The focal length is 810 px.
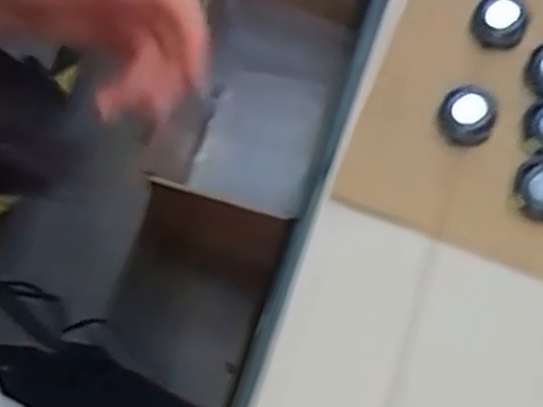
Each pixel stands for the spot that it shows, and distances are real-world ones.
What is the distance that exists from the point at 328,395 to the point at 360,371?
0.070 feet

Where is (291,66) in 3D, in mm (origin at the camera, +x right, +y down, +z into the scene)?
(26, -169, 1004)

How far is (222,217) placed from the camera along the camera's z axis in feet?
2.797

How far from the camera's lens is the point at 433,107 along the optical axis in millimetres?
411

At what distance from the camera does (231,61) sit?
3.352ft

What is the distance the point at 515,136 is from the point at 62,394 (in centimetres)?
29.9

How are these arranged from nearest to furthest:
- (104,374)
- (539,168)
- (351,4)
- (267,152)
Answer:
(539,168) → (104,374) → (351,4) → (267,152)

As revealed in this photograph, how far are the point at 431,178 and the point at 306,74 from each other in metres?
0.622

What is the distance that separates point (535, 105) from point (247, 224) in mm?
473

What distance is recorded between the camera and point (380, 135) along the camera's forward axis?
415 mm

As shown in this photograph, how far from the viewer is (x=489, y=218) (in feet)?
1.277

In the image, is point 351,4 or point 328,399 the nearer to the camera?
point 328,399

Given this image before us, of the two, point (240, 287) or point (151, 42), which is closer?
point (151, 42)

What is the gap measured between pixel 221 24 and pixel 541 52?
2.114 ft

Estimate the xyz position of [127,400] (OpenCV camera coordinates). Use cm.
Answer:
(-9.5, 13.0, 54.1)

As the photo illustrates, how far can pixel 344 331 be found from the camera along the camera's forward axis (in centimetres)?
42.3

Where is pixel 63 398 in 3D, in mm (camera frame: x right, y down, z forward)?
(-122, 115, 484)

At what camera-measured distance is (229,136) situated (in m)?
1.049

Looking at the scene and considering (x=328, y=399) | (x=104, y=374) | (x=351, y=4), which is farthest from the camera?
(x=351, y=4)

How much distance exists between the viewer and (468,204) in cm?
39.1

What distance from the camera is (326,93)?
3.294 ft

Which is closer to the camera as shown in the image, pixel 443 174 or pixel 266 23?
pixel 443 174

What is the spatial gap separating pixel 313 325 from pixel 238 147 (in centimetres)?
64.2
